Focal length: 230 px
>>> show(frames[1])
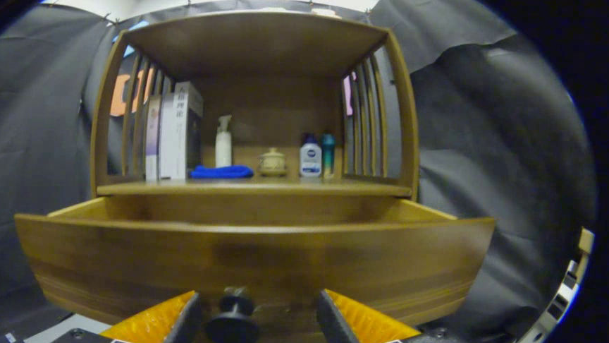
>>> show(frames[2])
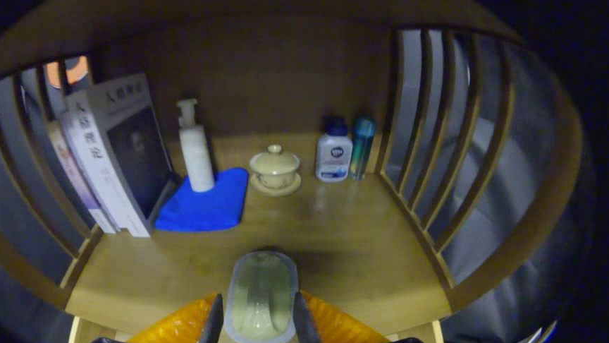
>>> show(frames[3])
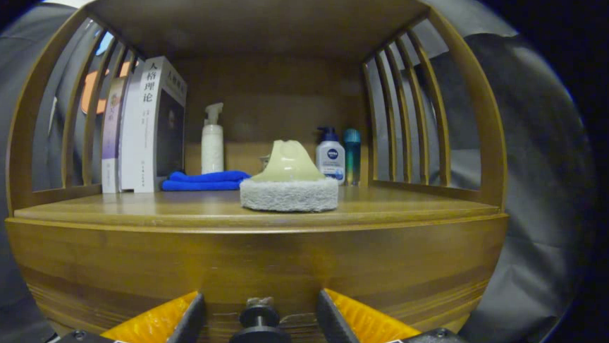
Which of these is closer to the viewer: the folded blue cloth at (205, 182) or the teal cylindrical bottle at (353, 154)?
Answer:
the folded blue cloth
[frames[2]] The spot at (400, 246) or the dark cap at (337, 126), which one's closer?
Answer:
the spot at (400, 246)
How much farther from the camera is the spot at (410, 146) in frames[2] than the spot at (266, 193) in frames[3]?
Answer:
195 mm
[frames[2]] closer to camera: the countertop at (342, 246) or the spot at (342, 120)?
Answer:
the countertop at (342, 246)
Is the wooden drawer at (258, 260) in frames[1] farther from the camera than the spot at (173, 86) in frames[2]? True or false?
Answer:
false
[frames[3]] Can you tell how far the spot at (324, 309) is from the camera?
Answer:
113 mm
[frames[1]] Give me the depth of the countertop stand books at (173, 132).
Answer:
451 mm
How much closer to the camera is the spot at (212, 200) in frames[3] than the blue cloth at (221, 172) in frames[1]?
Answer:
295 mm
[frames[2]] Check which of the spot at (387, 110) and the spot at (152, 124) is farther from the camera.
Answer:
the spot at (387, 110)
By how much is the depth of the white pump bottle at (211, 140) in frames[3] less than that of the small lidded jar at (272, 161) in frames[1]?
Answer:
171 mm
